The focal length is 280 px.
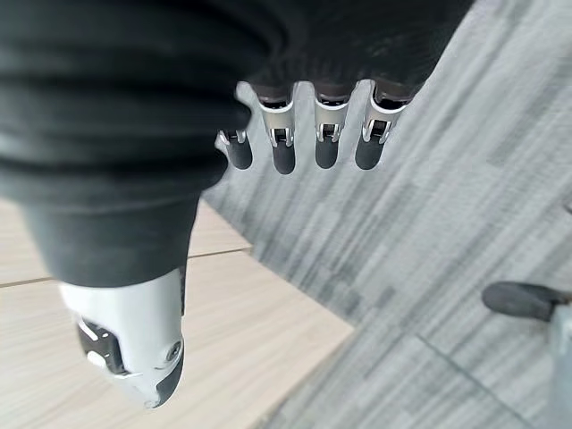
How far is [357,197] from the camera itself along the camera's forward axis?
2.190 ft

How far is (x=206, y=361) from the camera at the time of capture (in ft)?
1.457

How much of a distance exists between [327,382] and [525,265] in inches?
21.19

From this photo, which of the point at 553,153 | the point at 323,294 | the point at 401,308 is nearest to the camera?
the point at 553,153

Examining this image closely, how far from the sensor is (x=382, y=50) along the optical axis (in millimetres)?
73

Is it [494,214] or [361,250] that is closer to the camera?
[494,214]

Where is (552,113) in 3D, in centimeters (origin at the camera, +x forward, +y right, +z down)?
(45.6, 46.3, -19.2)

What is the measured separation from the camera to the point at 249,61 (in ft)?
0.197

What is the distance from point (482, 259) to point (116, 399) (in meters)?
0.640

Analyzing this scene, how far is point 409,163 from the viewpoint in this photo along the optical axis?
0.596 m

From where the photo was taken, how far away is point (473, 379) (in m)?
0.563

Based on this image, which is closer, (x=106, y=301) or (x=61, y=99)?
(x=61, y=99)

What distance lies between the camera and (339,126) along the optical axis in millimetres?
158

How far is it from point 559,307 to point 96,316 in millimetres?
666

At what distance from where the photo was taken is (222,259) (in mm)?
745

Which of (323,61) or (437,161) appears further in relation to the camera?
(437,161)

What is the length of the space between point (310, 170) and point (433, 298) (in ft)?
1.337

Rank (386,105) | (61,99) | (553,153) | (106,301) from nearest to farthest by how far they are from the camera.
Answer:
(61,99), (106,301), (386,105), (553,153)

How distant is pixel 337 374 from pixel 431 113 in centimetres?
66.0

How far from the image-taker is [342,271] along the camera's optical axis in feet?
2.331

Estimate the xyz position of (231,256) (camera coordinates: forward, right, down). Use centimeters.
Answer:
(77.6, -11.3, 7.7)

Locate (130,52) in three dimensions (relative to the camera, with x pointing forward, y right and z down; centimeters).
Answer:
(4.5, -2.3, -2.8)

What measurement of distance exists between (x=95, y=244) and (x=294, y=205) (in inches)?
28.53
